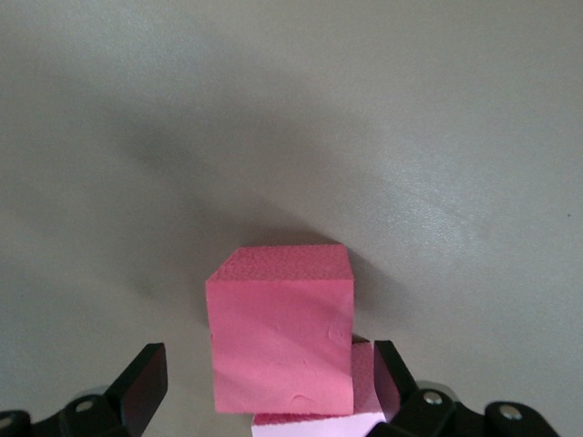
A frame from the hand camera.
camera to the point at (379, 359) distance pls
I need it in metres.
0.138 metres
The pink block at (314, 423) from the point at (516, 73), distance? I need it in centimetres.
19.0 centimetres
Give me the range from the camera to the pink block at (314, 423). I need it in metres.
0.147 metres
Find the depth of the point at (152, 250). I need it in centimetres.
20.1 centimetres
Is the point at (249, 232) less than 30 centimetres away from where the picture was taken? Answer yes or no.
Yes
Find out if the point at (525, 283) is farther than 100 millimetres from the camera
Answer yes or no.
Yes
